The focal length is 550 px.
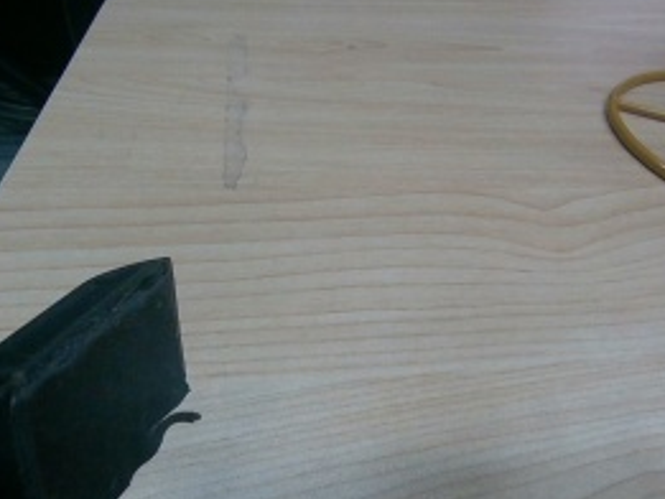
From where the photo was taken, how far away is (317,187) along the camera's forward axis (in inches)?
8.38

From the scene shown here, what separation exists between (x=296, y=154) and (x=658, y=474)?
0.555ft

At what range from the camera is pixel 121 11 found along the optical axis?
33.7 cm

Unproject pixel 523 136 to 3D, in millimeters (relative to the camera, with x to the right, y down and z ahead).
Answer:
(89, -53, 250)

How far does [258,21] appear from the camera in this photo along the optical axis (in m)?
0.340

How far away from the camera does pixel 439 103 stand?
0.889 ft

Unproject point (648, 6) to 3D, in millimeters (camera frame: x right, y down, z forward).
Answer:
(254, -196, 421)

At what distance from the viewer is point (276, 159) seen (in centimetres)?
22.6

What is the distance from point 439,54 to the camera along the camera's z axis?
31.7 centimetres

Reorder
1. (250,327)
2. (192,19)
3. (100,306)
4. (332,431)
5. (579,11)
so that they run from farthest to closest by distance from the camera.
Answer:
(579,11)
(192,19)
(250,327)
(332,431)
(100,306)

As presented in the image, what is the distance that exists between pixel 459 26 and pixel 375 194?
20.3 cm

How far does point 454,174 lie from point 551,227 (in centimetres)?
4.6

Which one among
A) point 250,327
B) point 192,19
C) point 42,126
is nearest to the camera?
point 250,327

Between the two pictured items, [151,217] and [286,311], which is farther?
[151,217]

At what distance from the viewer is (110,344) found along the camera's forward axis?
7.3cm

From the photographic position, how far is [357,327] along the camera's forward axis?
16.1 centimetres

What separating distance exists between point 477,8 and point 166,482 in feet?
1.213

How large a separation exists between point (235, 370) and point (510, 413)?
73 mm

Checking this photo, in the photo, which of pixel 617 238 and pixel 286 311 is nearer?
pixel 286 311

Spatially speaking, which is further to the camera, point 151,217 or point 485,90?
point 485,90

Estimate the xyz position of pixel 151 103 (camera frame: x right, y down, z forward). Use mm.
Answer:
(-80, -65, 257)

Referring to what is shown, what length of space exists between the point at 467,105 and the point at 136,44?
0.176 meters

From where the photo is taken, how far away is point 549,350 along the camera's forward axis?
0.156 metres
